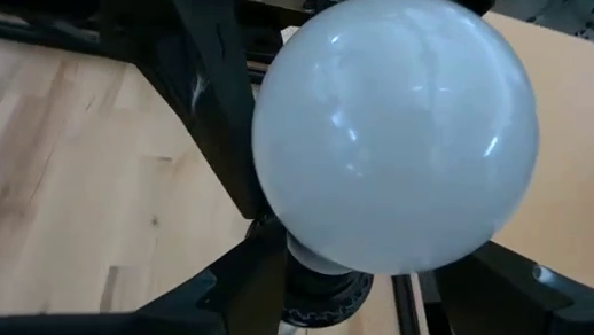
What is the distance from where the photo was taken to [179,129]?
0.564 meters

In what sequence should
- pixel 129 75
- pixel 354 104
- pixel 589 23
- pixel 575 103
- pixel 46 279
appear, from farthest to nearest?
1. pixel 589 23
2. pixel 575 103
3. pixel 129 75
4. pixel 46 279
5. pixel 354 104

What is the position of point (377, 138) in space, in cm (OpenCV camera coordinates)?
(1.5, -0.5, 6.6)

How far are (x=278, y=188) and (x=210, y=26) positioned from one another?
60 mm

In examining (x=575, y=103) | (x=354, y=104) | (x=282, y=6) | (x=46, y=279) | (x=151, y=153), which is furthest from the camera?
(x=575, y=103)

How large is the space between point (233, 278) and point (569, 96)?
107.6 cm

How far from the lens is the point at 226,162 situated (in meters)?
0.115

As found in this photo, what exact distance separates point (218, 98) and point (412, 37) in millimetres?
60

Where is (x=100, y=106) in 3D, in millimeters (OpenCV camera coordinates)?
(-281, -88, 552)

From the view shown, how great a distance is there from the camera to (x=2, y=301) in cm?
39.9

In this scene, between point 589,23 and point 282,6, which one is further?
point 589,23

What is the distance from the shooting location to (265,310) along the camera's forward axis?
0.081 metres

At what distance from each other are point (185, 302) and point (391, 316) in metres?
0.477

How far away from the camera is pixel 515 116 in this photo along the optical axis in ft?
0.222

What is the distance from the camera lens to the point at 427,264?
0.237 feet

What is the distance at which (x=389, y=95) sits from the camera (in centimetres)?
6.6

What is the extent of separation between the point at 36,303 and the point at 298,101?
0.457 metres

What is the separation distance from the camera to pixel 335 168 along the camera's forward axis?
0.068 metres

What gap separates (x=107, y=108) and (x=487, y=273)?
22.91 inches

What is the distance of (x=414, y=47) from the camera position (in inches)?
2.67

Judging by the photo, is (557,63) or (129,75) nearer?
(129,75)

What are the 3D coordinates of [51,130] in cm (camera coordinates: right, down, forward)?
(-32.5, -4.9, 51.2)

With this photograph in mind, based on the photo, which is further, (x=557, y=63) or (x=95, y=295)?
(x=557, y=63)
